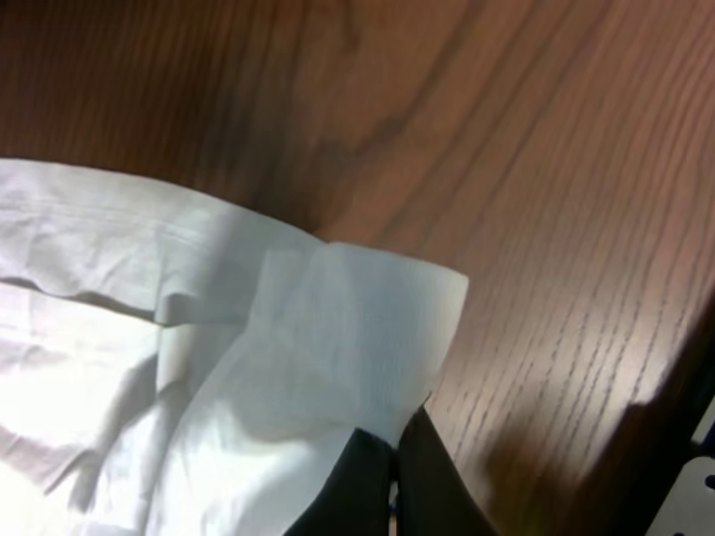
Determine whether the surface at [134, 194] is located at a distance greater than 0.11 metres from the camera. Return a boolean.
true
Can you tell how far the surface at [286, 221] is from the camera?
0.229 metres
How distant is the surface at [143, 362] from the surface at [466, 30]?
0.207 metres
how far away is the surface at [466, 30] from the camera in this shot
0.211 metres
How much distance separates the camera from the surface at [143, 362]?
0.223 metres
